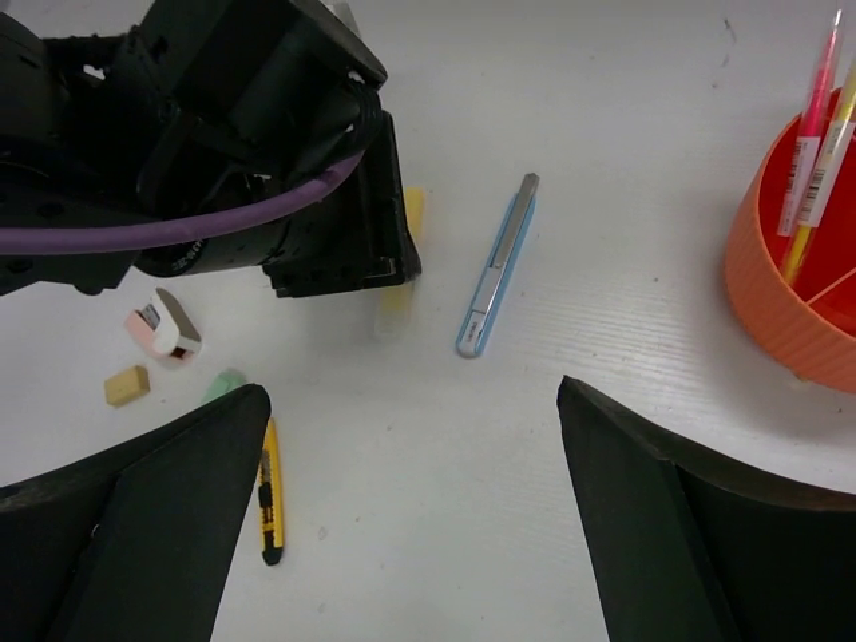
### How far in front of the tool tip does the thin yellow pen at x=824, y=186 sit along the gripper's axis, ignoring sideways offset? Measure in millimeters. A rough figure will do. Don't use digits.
One hundred twenty-eight millimetres.

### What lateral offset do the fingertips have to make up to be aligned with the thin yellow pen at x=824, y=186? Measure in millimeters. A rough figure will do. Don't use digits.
Right by one hundred ninety-three millimetres.

